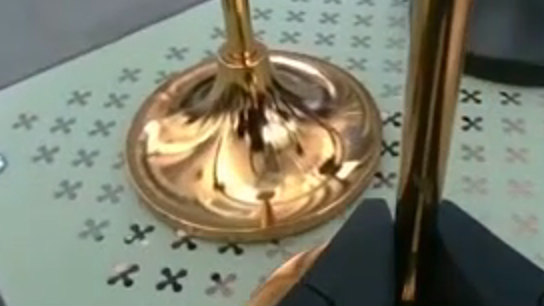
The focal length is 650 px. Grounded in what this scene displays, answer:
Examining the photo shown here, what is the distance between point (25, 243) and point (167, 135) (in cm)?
4.3

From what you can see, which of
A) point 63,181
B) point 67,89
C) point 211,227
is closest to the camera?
point 211,227

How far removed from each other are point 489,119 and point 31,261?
4.93 inches

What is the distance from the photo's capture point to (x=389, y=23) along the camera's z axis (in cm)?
21.5

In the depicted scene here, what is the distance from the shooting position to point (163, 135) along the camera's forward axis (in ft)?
0.531

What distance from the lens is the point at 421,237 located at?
9.1cm

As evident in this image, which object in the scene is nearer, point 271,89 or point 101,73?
point 271,89

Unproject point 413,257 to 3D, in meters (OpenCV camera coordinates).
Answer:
(0.021, 0.015, 0.093)

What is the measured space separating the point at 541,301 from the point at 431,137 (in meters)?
0.024

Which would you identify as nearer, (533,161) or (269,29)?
(533,161)

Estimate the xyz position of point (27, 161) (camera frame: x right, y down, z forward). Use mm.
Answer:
(-65, 2, 184)

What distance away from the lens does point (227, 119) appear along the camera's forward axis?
0.156 m

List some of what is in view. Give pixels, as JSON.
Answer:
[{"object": "gold stem", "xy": [445, 19]}]

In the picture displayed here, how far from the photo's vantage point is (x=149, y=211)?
16.8cm

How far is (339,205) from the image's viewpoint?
15.8 cm

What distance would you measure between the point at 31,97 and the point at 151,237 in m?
0.069

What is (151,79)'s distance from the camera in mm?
206

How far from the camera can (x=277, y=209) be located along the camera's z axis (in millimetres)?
156
